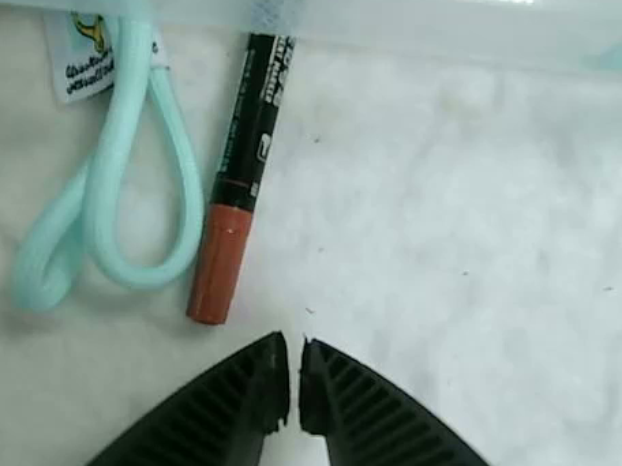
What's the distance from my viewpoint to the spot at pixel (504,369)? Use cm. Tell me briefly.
Roughly 17.0 centimeters from the viewpoint.
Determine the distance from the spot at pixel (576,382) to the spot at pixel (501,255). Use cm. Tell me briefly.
roughly 4.2 centimeters
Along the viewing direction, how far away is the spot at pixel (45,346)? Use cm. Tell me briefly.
Estimated at 15.2 centimeters.
